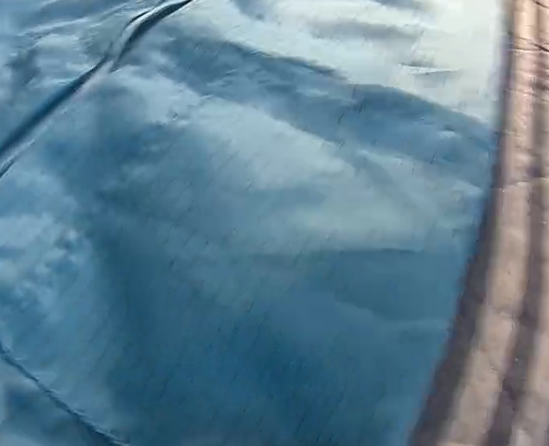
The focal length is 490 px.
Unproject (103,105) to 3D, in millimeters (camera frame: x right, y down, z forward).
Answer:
(-71, -53, 202)

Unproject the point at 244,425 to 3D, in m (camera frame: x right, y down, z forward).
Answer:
(-0.008, 0.056, 0.129)

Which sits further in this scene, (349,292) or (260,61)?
(260,61)

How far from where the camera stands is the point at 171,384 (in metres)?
0.135

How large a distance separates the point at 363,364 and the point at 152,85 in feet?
0.483

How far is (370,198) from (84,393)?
116 millimetres

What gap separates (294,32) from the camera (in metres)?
0.245

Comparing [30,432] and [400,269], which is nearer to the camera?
[30,432]

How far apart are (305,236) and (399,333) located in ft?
0.144

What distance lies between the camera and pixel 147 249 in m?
0.160

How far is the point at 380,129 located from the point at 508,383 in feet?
0.360

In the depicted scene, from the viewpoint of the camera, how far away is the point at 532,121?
23.7cm

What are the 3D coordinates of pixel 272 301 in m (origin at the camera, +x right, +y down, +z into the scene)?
(0.000, 0.024, 0.150)

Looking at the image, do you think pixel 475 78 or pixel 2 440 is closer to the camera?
pixel 2 440

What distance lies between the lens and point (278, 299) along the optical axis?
0.151m

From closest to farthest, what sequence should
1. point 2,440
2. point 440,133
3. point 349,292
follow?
point 2,440 → point 349,292 → point 440,133

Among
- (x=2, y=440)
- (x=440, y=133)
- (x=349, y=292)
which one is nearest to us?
(x=2, y=440)

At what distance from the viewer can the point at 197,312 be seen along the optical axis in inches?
5.82

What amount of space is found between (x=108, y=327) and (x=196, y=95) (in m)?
0.109

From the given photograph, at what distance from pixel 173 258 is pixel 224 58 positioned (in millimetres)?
112

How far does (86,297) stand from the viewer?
151 millimetres

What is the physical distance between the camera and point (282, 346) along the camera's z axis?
0.466 ft

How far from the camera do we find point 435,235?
0.555 feet
